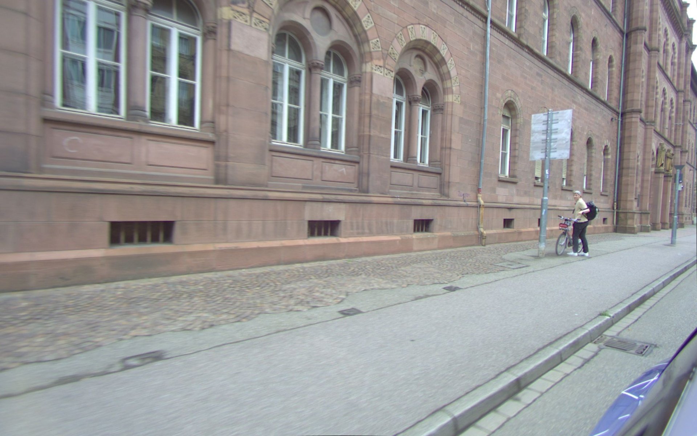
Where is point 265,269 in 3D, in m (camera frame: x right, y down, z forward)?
(-1.41, 0.97, 6.48)

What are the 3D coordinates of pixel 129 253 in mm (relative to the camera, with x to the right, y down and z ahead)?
(-3160, 560, 5300)

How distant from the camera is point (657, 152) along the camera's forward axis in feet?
89.8

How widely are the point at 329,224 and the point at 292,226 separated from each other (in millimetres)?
1184

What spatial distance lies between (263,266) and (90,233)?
2.70 m

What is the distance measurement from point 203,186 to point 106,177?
139 cm

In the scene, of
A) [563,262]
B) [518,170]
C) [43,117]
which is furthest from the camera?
[518,170]

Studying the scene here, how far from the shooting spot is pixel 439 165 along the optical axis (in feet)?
36.0

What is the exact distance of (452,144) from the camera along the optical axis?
35.9 ft

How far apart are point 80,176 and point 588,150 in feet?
75.3

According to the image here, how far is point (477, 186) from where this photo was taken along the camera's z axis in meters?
11.9

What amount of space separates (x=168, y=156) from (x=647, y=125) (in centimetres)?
3064

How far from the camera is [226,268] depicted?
6.27m

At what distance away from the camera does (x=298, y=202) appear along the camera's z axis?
729cm

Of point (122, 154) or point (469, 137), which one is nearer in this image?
point (122, 154)

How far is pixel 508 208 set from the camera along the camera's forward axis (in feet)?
43.3

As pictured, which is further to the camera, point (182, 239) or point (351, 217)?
point (351, 217)

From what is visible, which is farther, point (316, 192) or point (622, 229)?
point (622, 229)

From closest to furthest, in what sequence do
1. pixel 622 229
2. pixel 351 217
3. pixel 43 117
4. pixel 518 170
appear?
pixel 43 117 < pixel 351 217 < pixel 518 170 < pixel 622 229

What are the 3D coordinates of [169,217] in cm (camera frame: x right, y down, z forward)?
(-277, 6, 573)

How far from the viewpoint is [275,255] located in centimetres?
689

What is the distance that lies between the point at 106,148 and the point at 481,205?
1032 centimetres

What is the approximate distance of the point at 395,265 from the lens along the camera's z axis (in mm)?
7493
